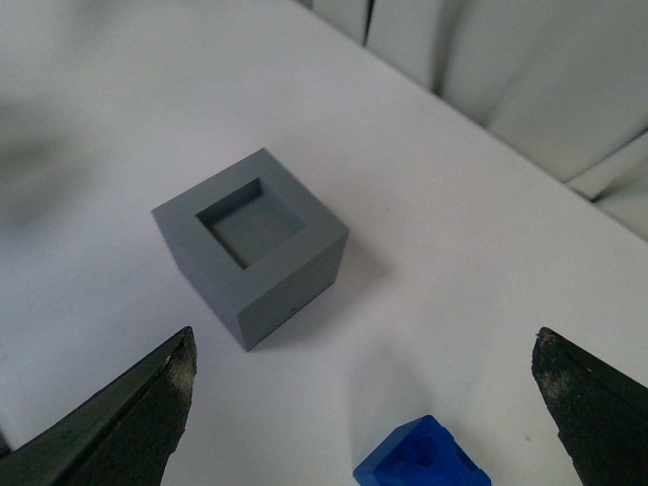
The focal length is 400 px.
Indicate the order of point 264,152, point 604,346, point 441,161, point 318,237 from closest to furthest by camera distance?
1. point 318,237
2. point 264,152
3. point 604,346
4. point 441,161

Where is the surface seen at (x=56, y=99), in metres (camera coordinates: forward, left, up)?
(0.423, 0.284, 0.157)

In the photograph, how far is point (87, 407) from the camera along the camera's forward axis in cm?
7.0

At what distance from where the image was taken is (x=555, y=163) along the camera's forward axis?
1.393 ft

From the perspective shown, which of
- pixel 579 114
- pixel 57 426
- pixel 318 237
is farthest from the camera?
pixel 579 114

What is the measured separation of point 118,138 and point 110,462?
1.327 ft

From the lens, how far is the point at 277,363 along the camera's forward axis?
300mm

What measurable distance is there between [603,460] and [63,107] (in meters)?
0.508

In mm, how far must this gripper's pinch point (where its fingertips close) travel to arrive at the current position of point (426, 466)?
130

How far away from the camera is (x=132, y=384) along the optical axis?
0.076 m

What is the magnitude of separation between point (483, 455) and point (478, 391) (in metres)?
0.044

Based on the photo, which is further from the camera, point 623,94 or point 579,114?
point 579,114

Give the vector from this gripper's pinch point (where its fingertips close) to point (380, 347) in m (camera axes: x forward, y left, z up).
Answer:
(0.215, -0.036, -0.056)

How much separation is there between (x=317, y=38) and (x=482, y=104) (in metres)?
0.235

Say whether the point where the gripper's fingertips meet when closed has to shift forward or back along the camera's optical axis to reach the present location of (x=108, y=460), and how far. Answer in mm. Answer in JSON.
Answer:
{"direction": "back", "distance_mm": 35}

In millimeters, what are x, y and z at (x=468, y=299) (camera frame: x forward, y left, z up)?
(347, -124, -44)

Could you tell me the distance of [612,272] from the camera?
381mm

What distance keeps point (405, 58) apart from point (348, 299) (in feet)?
1.032

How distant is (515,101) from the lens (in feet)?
1.359

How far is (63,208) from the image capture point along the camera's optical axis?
1.151 ft

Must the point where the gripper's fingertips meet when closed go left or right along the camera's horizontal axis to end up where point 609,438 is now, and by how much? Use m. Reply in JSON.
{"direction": "right", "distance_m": 0.047}

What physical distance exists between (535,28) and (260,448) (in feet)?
1.349

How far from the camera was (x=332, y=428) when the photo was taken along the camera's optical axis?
0.280 meters

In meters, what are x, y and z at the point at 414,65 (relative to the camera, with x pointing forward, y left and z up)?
(0.475, -0.107, 0.216)

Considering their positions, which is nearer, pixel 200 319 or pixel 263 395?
pixel 263 395

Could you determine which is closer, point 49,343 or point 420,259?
point 49,343

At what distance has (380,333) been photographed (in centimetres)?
32.2
